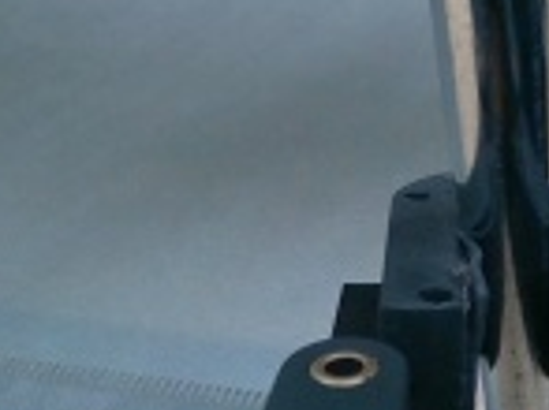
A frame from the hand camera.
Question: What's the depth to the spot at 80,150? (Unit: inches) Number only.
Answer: 10.0

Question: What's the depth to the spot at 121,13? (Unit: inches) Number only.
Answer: 12.5

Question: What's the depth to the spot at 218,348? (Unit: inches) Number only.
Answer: 7.3

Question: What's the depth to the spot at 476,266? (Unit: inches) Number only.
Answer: 3.3

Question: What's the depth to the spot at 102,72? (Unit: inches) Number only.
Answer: 11.3

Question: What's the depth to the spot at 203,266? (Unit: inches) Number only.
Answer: 8.1

